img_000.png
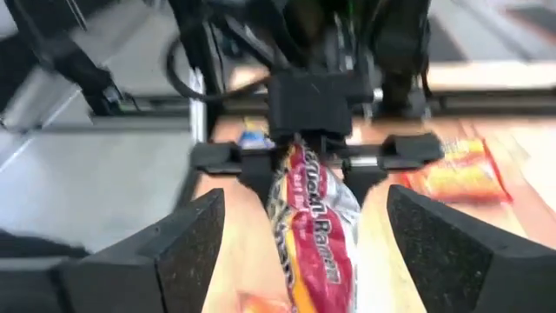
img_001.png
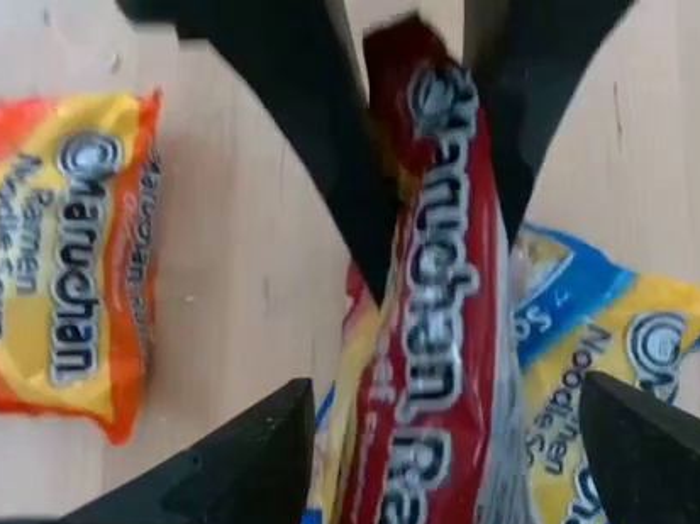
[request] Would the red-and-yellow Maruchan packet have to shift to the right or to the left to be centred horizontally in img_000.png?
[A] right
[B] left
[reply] B
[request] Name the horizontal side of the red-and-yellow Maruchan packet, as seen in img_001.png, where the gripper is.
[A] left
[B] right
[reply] B
